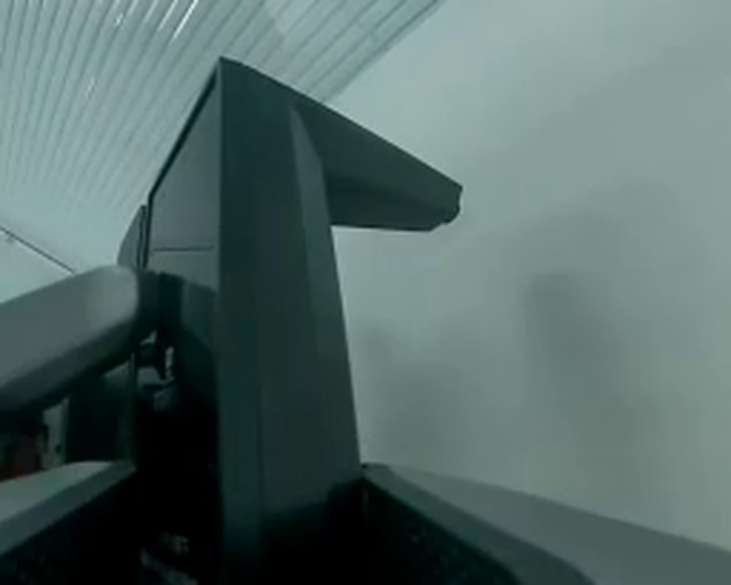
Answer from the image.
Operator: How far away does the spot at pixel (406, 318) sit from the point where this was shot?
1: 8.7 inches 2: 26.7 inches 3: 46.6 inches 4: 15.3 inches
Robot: 1
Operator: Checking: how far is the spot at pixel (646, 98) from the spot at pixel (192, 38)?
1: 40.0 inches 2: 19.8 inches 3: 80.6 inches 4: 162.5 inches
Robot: 2
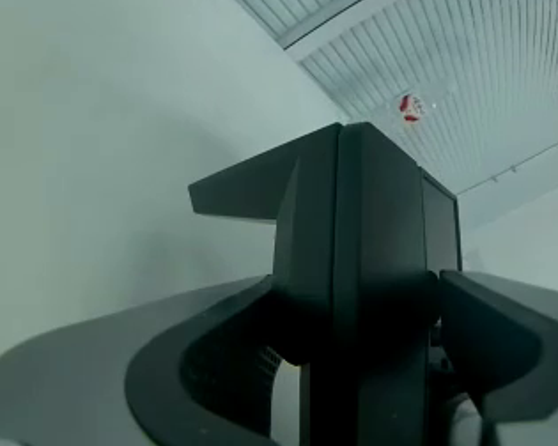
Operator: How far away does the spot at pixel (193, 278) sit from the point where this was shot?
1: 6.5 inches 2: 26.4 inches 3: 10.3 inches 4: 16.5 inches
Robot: 1
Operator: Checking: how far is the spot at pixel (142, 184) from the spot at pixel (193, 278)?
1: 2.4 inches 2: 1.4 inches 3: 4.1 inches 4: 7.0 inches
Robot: 1
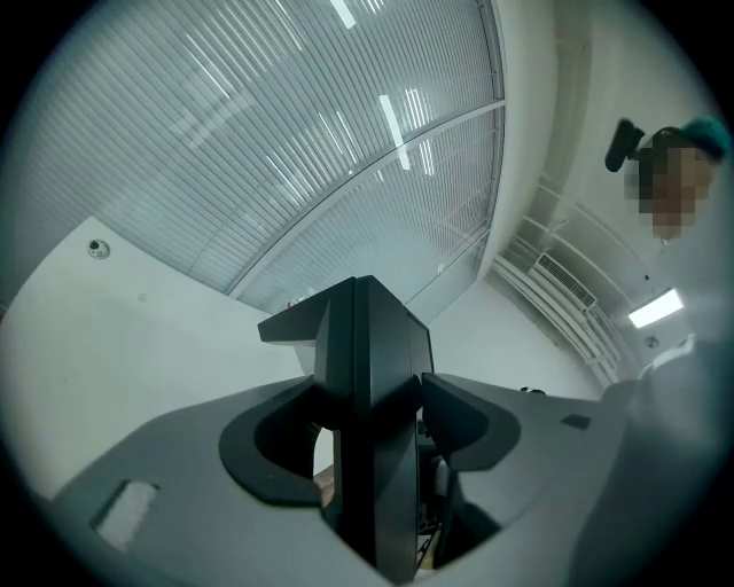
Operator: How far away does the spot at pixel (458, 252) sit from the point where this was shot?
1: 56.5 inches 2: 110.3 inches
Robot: 1
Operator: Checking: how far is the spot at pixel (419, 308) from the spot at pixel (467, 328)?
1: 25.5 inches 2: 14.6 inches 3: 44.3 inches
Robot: 3
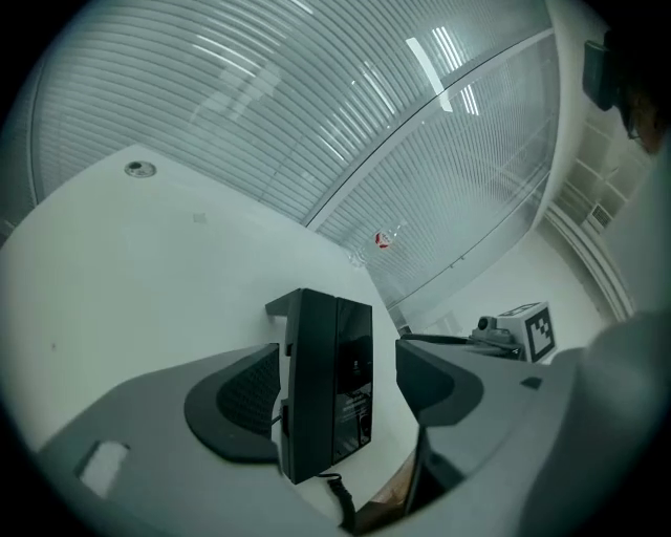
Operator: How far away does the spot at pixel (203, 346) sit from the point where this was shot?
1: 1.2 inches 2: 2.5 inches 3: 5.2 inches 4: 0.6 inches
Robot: 3
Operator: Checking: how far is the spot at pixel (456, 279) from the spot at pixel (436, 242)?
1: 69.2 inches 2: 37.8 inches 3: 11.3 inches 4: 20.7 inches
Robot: 2
